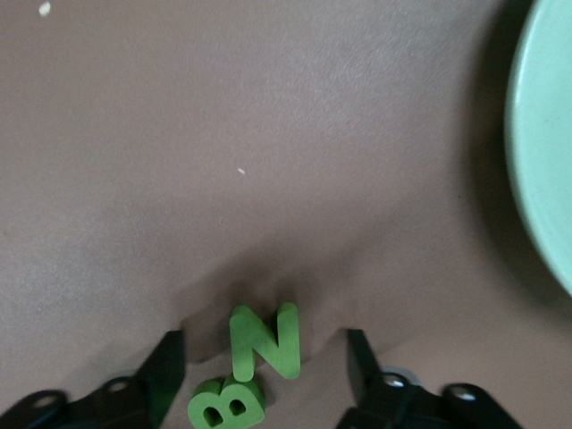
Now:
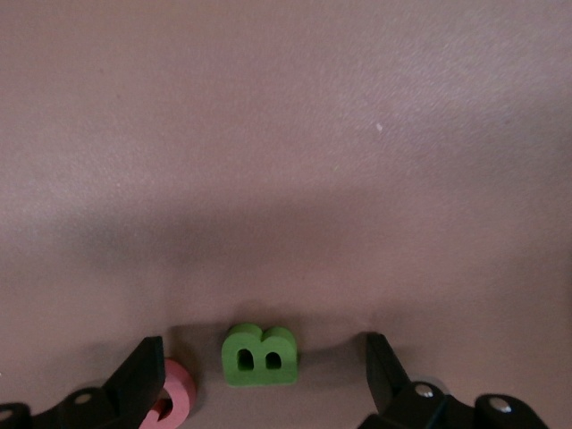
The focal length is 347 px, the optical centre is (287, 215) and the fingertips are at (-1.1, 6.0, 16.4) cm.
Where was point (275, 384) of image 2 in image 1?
[248, 426]
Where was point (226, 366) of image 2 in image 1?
[197, 425]
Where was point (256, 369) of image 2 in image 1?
[226, 420]
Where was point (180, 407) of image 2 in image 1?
out of view
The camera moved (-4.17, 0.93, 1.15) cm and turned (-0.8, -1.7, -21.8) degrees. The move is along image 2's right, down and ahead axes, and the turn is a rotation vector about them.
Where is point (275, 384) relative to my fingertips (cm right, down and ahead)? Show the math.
Match in image 1: (248, 426)
Lens distortion: small
With the camera's turn undone = (248, 426) rotated by (0.8, 1.7, 21.8) degrees = (185, 391)
Disparity in x = 185 - 275 = -90 px
Pixels from centre = 185 - 287 = -102 px
Depth = (focal length * move right - pixels from centre * move ahead) / disparity = (347 * (-4.17) - (-102) * 1.15) / (-90) = (-1446.99 - (-117.3)) / (-90) = -1329.69 / (-90) = 14.8 cm
Right of the camera = (x - centre x) * depth / focal length = (275 - 287) * 14.8 / 347 = -0.5 cm
Down from the camera = (y - centre y) * depth / focal length = (384 - 215) * 14.8 / 347 = 7.2 cm
From the fingertips = (right, down, depth) - fingertips = (-0.5, 7.2, 14.8) - (-1.1, 6.0, 16.4) = (0.6, 1.2, -1.6) cm
Would closing now pinch that exact spot? maybe
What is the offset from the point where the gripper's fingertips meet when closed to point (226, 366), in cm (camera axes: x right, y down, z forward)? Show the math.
Match in image 1: (197, 425)
Lens distortion: small
With the camera's turn undone = (197, 425) rotated by (0.8, 1.7, 21.8) degrees = (139, 371)
Disparity in x = 139 - 226 = -87 px
Pixels from centre = 139 - 287 = -148 px
Depth = (focal length * move right - pixels from centre * move ahead) / disparity = (347 * (-4.17) - (-148) * 1.15) / (-87) = (-1446.99 - (-170.2)) / (-87) = -1276.79 / (-87) = 14.7 cm
Right of the camera = (x - centre x) * depth / focal length = (226 - 287) * 14.7 / 347 = -2.6 cm
Down from the camera = (y - centre y) * depth / focal length = (366 - 215) * 14.7 / 347 = 6.4 cm
From the fingertips = (right, down, depth) - fingertips = (-2.6, 6.4, 14.7) - (-1.1, 6.0, 16.4) = (-1.5, 0.4, -1.7) cm
Would closing now pinch that exact spot? yes
